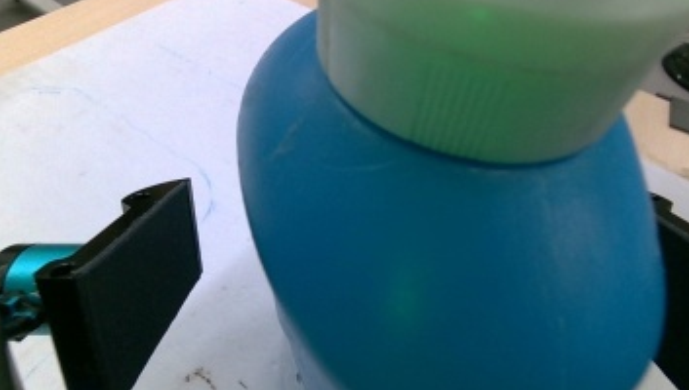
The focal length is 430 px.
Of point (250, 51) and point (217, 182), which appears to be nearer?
point (217, 182)

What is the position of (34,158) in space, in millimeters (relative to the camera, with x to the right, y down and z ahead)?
(-188, -22, 257)

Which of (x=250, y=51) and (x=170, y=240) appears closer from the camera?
(x=170, y=240)

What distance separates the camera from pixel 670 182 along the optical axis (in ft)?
0.900

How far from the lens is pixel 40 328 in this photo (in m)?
0.070

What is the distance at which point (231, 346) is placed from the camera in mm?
196

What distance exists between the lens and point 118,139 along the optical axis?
10.70 inches

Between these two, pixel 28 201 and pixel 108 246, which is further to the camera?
pixel 28 201

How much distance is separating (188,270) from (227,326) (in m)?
0.118

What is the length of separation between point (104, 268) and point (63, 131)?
25.7cm

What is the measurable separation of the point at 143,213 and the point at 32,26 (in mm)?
401

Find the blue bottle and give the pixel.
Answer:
(451, 277)

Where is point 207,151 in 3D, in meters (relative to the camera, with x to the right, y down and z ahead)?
(-0.087, -0.028, 0.270)

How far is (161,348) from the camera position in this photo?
0.634ft

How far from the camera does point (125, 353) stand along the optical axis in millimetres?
72

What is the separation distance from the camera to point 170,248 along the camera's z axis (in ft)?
0.288

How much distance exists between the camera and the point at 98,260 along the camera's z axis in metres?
0.066

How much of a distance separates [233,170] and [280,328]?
0.105 metres
